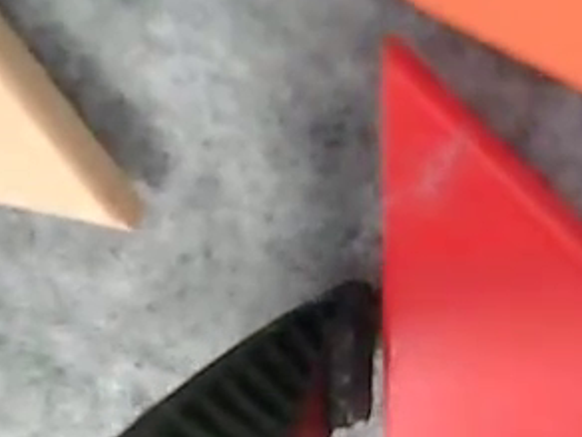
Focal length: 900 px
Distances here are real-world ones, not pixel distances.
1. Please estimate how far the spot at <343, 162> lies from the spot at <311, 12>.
0.7 inches
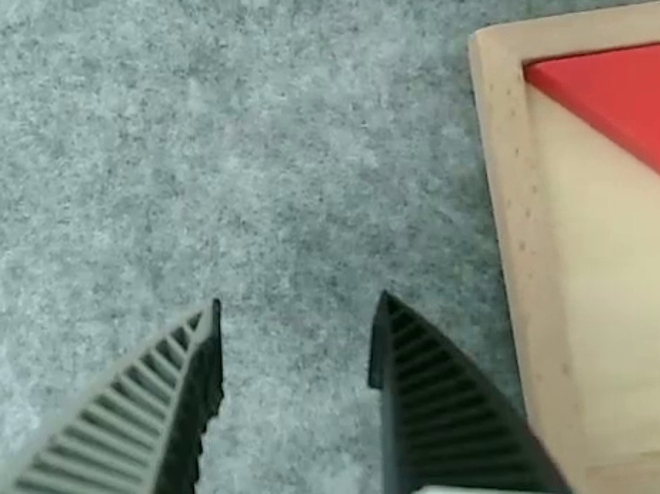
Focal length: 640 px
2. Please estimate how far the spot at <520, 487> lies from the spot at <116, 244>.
4.8 inches
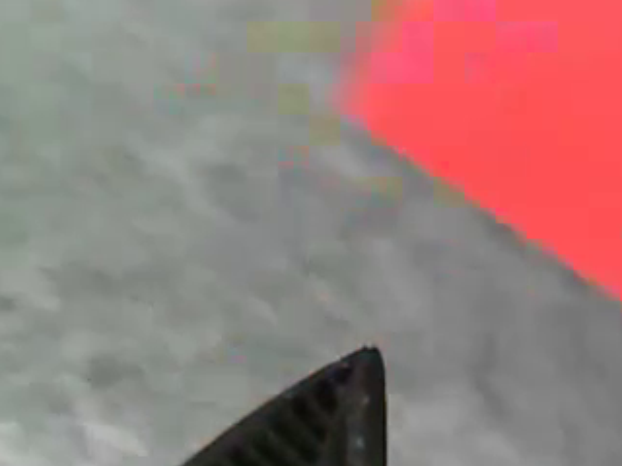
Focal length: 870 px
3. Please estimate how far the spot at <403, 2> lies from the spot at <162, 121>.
1.9 inches
